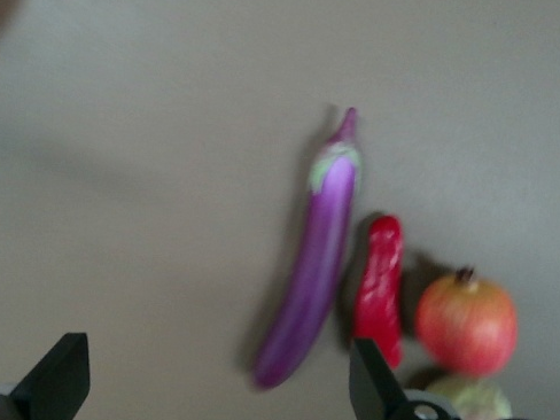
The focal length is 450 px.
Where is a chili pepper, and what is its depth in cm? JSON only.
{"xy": [375, 304], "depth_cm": 36.3}
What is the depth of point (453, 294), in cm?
34.7
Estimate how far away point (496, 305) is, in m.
0.34
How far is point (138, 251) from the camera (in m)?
0.38
